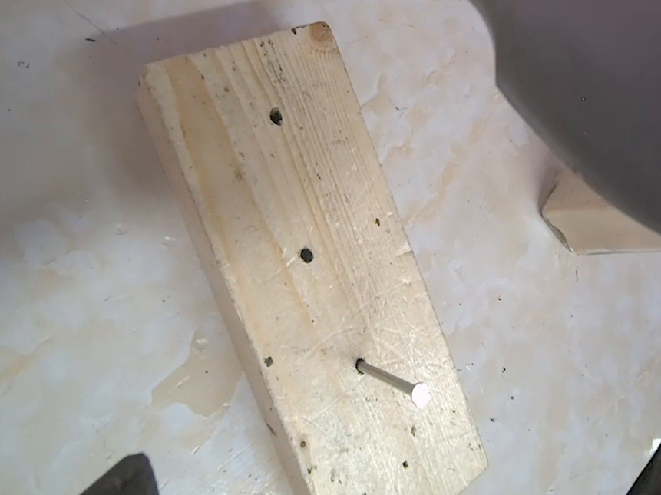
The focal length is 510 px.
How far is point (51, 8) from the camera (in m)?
0.204
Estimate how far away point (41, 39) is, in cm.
20.1
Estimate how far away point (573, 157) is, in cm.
8.8
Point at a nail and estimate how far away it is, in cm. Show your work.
Location: (388, 381)
Endpoints: (358, 358), (429, 400)
Size in the image = sqrt((429 - 358)^2 + (400 - 358)^2) = 82 px
Actual size ≈ 3.4 cm
Depth = focal length * actual size / size in the image = 510 * 3.4 / 82 = 21.1 cm
